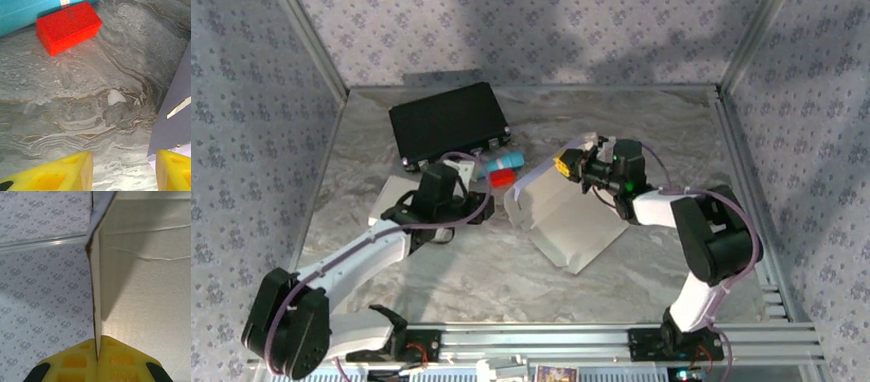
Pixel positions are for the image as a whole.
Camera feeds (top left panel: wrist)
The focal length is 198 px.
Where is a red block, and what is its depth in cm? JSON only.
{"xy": [68, 27], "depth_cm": 19.2}
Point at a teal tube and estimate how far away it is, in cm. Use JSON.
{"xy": [23, 7], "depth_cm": 17.7}
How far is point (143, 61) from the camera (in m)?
0.254
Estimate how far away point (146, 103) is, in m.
0.239
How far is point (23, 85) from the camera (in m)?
0.190
